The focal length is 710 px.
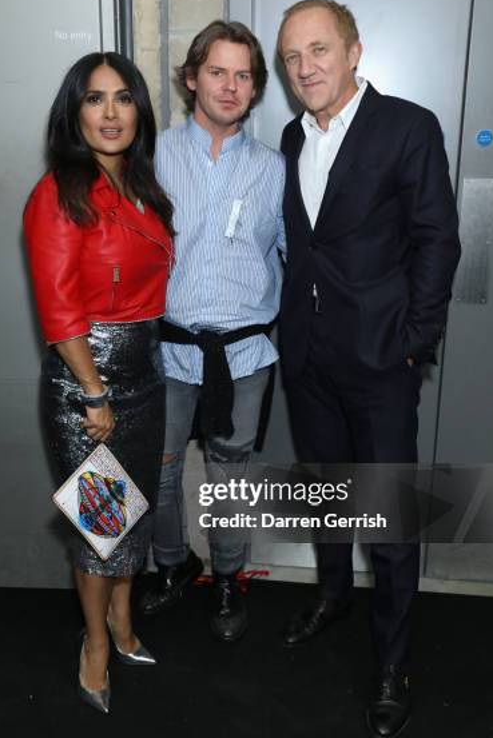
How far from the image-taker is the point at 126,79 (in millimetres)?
1730

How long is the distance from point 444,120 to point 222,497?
1.42 meters

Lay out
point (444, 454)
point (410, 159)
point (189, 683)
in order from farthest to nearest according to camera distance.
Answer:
1. point (444, 454)
2. point (189, 683)
3. point (410, 159)

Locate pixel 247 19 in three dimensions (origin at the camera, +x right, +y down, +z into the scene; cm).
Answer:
(0, -111, 224)

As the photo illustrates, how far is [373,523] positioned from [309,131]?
3.90 ft

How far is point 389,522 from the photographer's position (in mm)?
2115

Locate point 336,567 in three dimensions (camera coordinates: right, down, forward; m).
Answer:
(0.29, 0.64, 2.28)

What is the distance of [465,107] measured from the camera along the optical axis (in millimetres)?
2225

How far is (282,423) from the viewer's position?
102 inches

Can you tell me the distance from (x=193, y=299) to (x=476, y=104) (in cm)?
109

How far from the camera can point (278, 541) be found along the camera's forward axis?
8.80 feet

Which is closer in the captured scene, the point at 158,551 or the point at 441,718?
the point at 441,718

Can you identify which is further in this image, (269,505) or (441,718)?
(269,505)

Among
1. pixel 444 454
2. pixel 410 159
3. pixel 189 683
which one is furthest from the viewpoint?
pixel 444 454

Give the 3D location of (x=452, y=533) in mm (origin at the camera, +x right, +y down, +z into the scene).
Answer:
(754, 602, 2602)

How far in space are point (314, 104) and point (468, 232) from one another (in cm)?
75

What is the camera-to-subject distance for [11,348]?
94.2 inches

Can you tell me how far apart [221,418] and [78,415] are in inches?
18.0

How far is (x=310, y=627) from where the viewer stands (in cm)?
228

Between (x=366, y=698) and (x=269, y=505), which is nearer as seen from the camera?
(x=366, y=698)

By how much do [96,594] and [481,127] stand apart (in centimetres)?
181

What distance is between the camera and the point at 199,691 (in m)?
2.07

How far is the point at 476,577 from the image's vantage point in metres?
2.61
